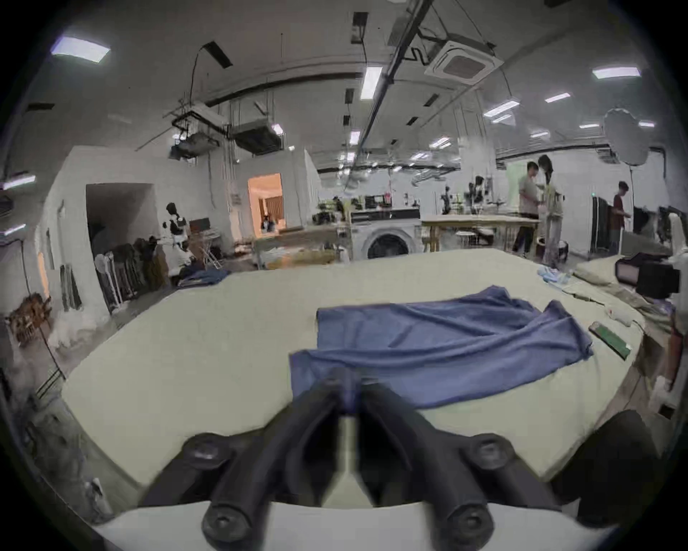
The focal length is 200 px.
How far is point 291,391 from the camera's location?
301mm

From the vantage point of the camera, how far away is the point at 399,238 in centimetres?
160.6

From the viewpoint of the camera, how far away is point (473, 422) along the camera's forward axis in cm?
19.9

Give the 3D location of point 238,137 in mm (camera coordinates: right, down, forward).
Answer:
(-2722, -3580, 4007)

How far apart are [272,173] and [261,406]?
22.088ft

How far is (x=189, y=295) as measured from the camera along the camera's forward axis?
2.579 ft

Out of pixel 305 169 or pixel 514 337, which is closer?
pixel 514 337

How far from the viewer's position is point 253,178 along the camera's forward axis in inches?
224.44

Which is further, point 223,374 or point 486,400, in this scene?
point 223,374

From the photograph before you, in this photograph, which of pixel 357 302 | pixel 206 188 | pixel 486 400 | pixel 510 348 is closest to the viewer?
pixel 486 400

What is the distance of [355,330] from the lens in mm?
452

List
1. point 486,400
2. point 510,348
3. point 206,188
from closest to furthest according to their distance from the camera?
point 486,400
point 510,348
point 206,188

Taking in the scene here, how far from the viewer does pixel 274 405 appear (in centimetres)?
27.1

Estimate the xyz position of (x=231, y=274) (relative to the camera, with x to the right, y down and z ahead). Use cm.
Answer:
(-67.4, -0.9, 110.2)

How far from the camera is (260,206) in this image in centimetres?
620.2

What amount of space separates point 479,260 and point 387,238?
79.7cm

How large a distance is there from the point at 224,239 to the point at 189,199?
1.61m

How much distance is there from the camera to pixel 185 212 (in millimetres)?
4119

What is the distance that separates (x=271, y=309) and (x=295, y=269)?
0.52 meters

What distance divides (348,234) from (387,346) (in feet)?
4.28

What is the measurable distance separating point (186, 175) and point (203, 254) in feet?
8.42

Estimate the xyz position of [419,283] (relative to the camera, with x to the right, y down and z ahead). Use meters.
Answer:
(0.276, 0.029, 0.719)

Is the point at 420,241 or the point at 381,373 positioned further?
the point at 420,241
